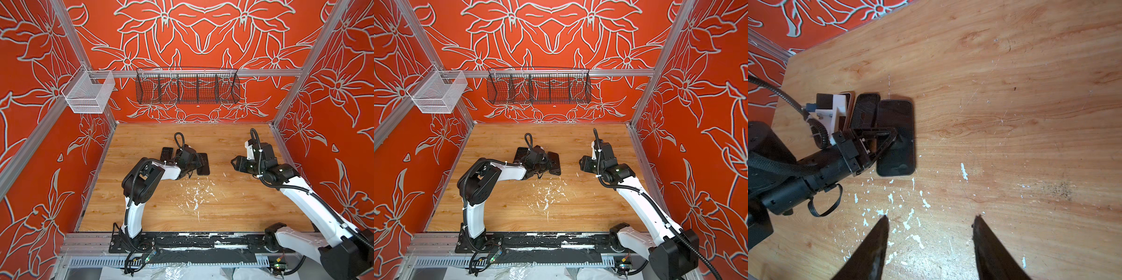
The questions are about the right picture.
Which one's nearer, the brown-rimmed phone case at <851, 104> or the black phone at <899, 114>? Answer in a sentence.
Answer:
Measured from the camera, the closer of the brown-rimmed phone case at <851, 104> and the black phone at <899, 114> is the black phone.
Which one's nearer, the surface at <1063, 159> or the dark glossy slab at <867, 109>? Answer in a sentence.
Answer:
Measured from the camera, the closer of the surface at <1063, 159> and the dark glossy slab at <867, 109> is the surface at <1063, 159>.
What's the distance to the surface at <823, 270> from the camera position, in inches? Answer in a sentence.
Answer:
The distance between the lens and the surface at <823, 270> is 13.9 in.
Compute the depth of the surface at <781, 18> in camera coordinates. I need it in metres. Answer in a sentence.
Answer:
Measured from the camera, the surface at <781, 18> is 0.499 m away.
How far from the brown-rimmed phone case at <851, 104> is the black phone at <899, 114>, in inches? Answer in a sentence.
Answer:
The black phone at <899, 114> and the brown-rimmed phone case at <851, 104> sit about 6.7 in from each other.
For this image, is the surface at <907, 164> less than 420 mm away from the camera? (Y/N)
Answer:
Y.
